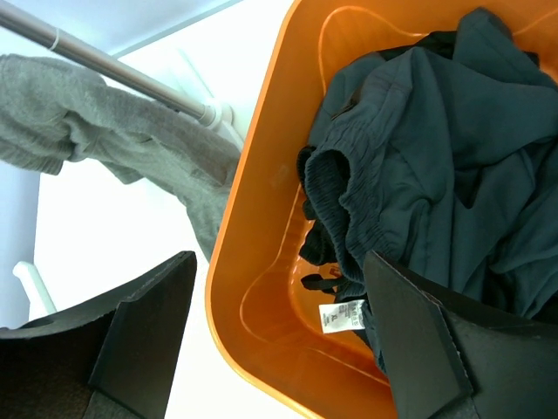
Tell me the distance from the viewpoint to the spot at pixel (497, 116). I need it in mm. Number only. 271
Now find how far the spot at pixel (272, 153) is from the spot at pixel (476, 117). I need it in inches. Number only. 7.3
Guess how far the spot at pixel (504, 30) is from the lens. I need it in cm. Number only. 30.2
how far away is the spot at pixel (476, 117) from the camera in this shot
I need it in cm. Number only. 27.8
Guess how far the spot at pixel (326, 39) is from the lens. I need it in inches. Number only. 14.2
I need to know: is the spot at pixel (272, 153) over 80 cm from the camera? no
